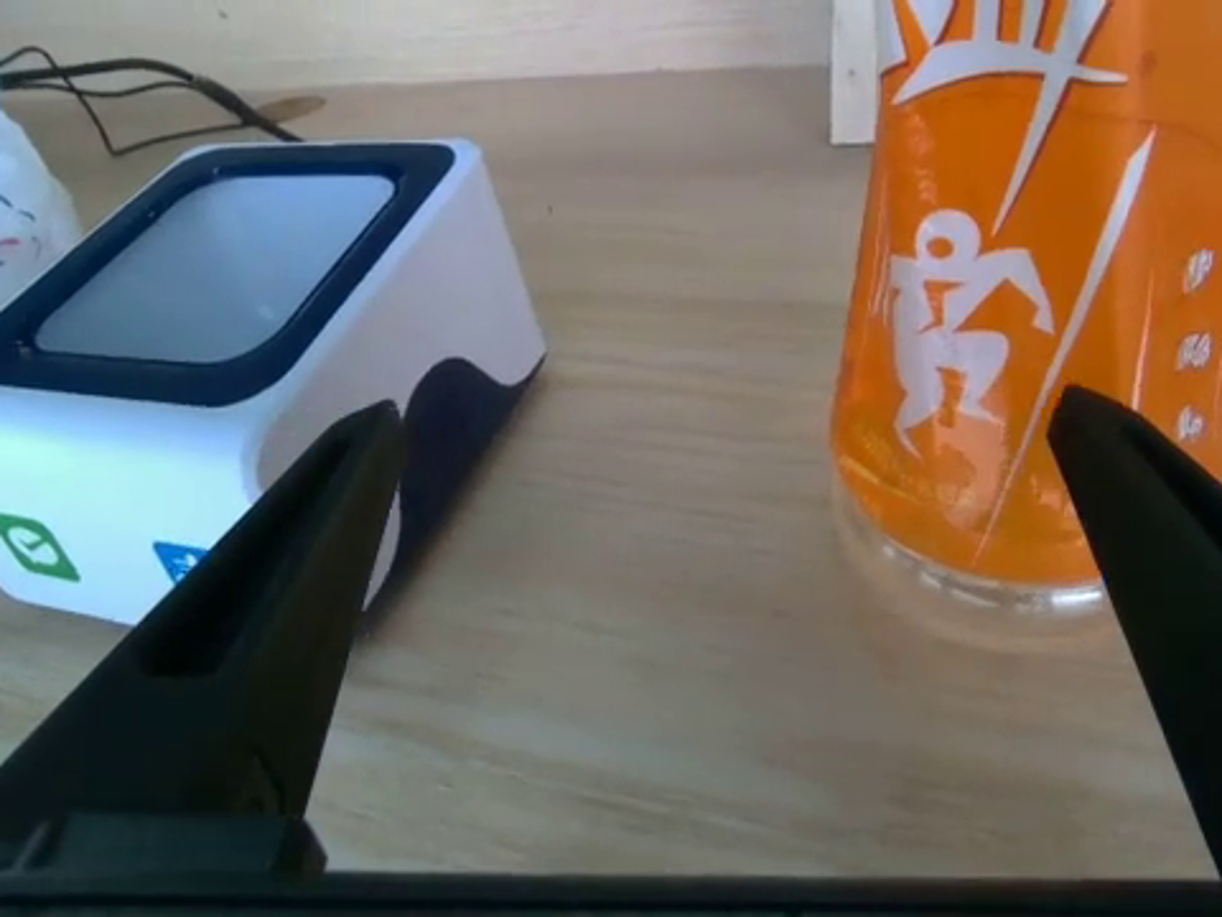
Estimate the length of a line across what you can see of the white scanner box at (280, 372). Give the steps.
Physical span ≈ 14.6 cm
Edge pixels: (15, 596), (492, 194)
Apparent span = sqrt((492 - 15)^2 + (596 - 194)^2) = 624 px
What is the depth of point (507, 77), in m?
0.507
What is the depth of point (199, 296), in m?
0.194
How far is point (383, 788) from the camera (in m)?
0.162
